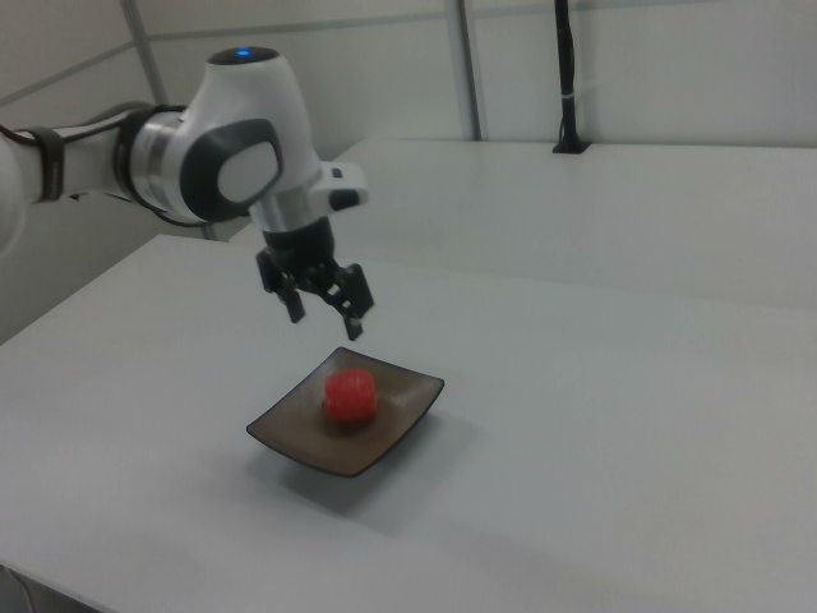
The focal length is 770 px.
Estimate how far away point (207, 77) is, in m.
0.72
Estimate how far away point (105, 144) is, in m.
0.73
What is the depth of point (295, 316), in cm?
96.7
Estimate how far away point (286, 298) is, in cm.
95.0
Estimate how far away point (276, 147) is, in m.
0.74
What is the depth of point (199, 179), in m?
0.69
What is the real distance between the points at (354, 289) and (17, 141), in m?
0.36
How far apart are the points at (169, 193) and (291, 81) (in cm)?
16.4
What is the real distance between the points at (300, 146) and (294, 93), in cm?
5.2
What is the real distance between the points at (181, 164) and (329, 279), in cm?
23.8
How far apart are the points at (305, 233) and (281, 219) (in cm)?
3.4
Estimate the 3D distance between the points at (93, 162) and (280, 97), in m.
0.18
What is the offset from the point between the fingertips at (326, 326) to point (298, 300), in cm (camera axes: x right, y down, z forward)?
-3.6, -3.2, 1.1
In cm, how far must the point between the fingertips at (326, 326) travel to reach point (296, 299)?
5.1
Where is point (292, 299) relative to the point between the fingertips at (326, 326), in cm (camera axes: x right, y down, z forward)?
-4.1, -3.3, 0.2
